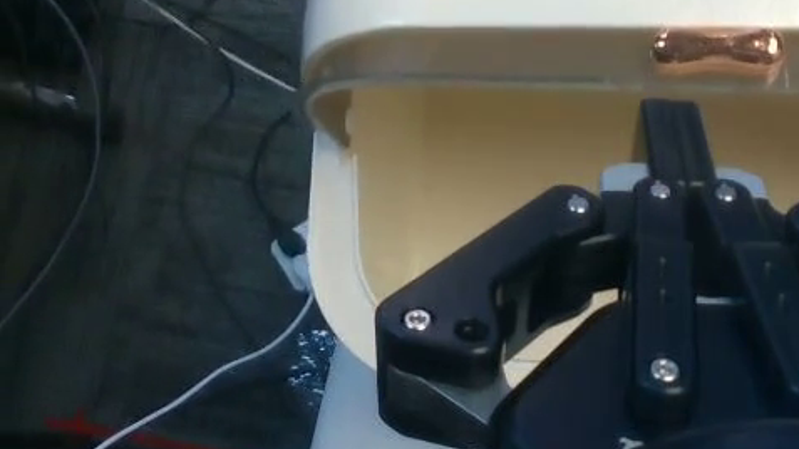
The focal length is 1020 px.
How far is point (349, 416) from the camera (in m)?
0.60
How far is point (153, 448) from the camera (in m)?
1.43
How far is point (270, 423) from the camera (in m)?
1.42
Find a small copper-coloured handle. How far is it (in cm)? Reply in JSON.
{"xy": [684, 52], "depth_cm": 34.1}
